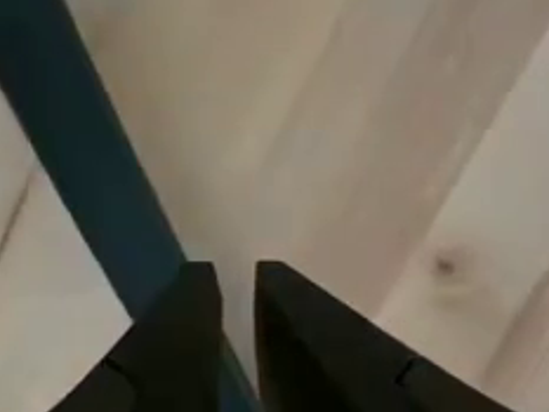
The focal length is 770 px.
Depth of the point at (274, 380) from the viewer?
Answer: Approx. 94mm
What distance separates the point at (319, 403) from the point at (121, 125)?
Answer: Approx. 114mm
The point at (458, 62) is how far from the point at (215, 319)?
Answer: Approx. 113mm
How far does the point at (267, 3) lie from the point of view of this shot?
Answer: Approx. 170mm
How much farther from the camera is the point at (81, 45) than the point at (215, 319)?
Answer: Approx. 83mm
